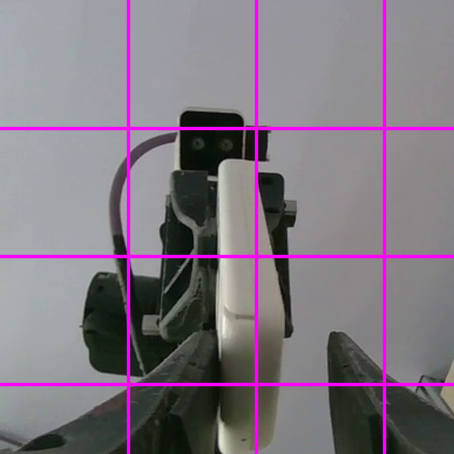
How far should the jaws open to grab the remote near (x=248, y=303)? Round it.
2 cm.

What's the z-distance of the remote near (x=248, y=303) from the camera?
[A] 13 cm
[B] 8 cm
[A]

